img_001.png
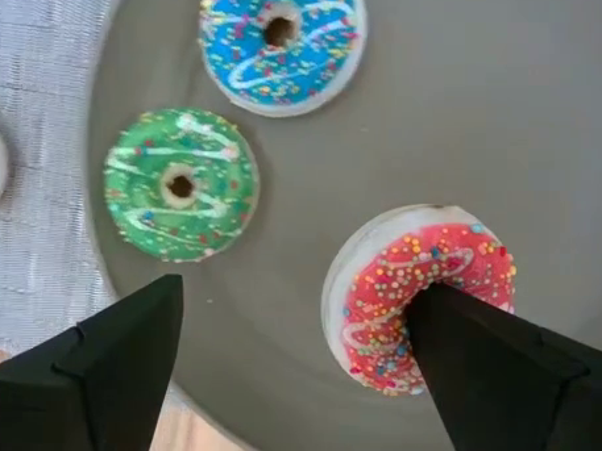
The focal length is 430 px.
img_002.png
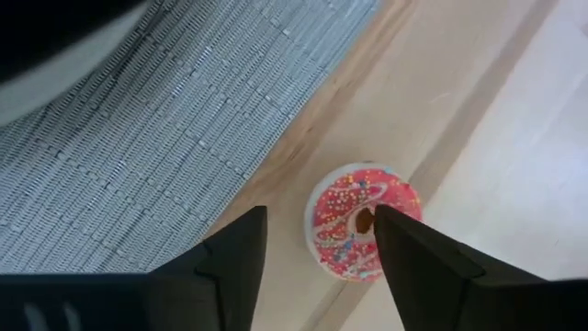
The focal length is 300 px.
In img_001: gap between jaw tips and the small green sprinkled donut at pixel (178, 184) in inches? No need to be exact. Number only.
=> 2
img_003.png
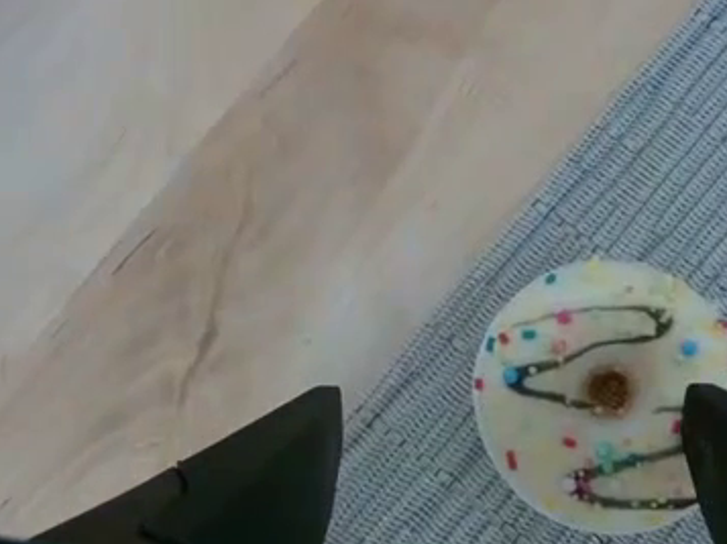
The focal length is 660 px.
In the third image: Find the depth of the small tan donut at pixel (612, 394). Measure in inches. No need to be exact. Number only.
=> 4
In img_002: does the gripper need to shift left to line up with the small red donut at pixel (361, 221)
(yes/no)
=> no
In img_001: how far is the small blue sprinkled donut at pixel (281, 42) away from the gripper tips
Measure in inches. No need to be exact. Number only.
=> 3
